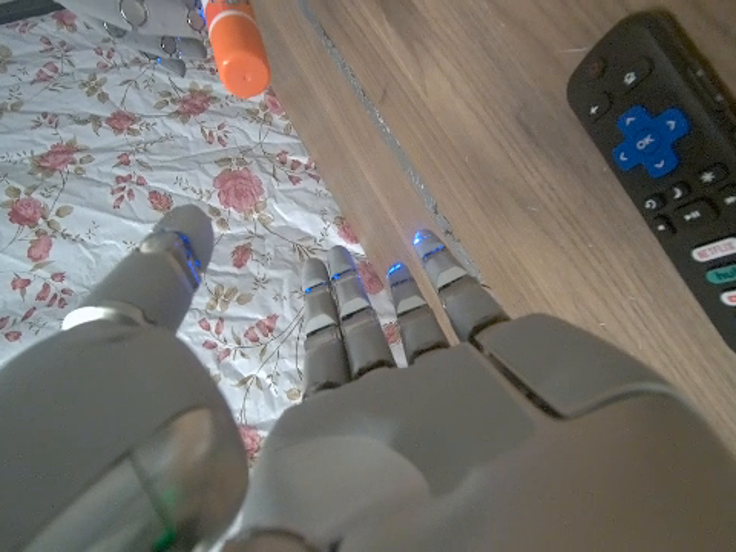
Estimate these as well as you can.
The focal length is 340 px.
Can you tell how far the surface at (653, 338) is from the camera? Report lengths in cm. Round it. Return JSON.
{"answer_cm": 20}
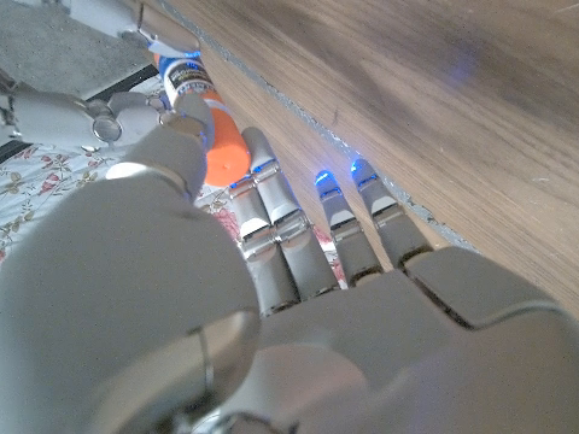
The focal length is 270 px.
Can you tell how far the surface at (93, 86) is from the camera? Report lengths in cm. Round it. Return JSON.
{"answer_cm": 86}
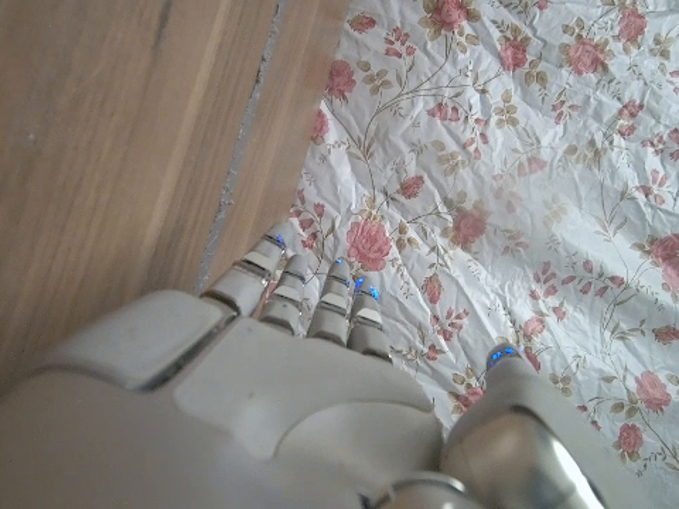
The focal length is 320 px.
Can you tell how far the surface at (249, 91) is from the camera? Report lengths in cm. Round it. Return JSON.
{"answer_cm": 26}
